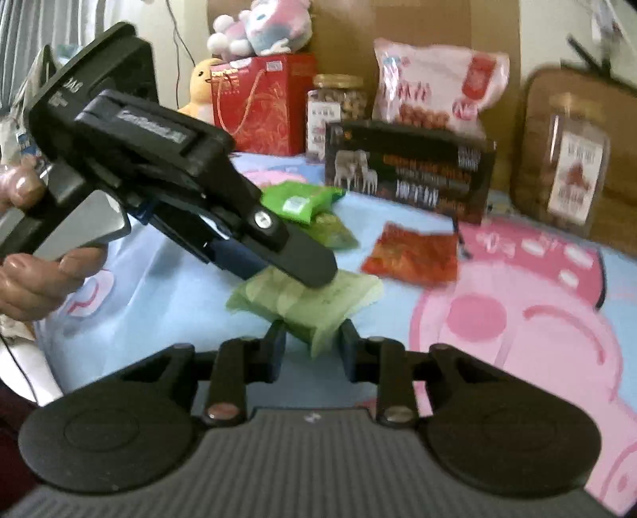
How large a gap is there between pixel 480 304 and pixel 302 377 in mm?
126

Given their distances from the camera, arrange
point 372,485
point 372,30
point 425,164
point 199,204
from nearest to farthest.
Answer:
point 372,485 < point 199,204 < point 425,164 < point 372,30

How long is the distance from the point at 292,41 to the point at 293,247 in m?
0.499

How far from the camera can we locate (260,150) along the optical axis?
53.7 cm

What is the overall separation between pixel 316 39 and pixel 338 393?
24.09 inches

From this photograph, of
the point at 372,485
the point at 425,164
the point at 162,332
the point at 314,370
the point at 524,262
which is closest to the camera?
the point at 372,485

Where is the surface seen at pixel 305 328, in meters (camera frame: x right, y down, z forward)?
(-0.003, 0.033, 0.135)

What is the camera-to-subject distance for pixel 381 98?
1.402ft

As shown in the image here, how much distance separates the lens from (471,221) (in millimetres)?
272

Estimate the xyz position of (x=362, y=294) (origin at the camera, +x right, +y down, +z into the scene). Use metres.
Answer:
(0.024, 0.018, 0.141)

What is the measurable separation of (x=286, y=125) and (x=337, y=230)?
0.322 meters

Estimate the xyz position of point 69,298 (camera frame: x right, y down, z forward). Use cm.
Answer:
(-20.7, 3.5, 19.0)

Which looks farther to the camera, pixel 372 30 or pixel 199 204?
pixel 372 30

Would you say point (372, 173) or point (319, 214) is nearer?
point (319, 214)

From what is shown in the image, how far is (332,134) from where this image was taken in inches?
12.98

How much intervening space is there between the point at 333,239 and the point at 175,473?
21.1 cm

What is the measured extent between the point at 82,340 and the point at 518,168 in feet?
1.918

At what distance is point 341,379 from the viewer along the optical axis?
13.9 cm

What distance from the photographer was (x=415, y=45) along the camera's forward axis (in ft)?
1.279

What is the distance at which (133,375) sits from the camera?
0.068 metres

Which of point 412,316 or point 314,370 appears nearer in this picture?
point 314,370

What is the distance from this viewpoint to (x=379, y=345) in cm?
9.4

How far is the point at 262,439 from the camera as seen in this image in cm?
4.8
